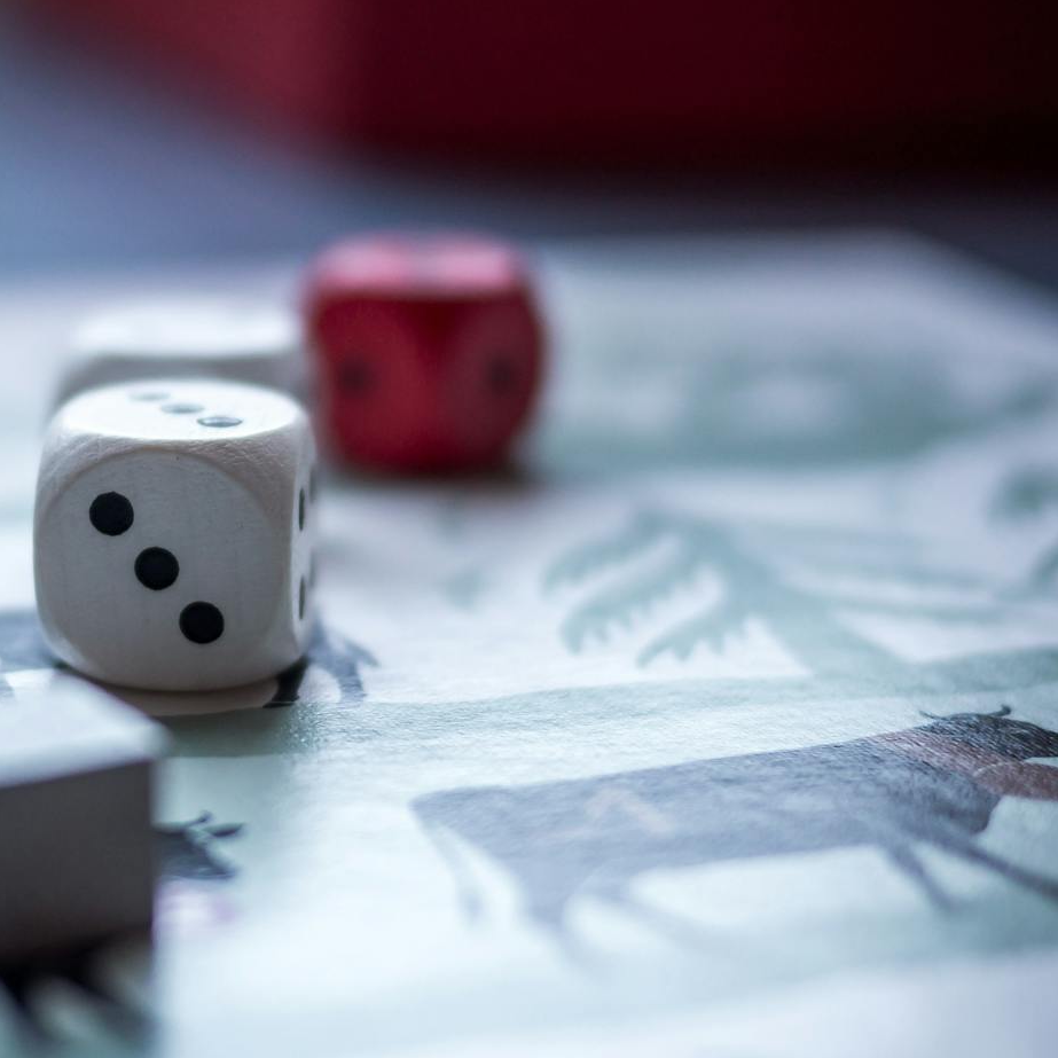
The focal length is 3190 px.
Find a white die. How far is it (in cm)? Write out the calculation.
Position in the image: (177, 533)
Edges: (174, 690), (179, 379)
Apparent size = sqrt((179 - 174)^2 + (690 - 379)^2) = 311 px
Physical size ≈ 1.7 cm
Distance from the camera = focal length * physical size / apparent size = 3190 * 1.7 / 311 = 17.4 cm
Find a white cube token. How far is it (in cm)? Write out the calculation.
Position in the image: (34, 822)
Edges: (12, 962), (59, 680)
Apparent size = sqrt((59 - 12)^2 + (962 - 680)^2) = 286 px
Physical size ≈ 1.3 cm
Distance from the camera = focal length * physical size / apparent size = 3190 * 1.3 / 286 = 14.5 cm
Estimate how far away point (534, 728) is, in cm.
17.0
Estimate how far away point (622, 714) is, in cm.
17.2
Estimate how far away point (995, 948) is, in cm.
14.8
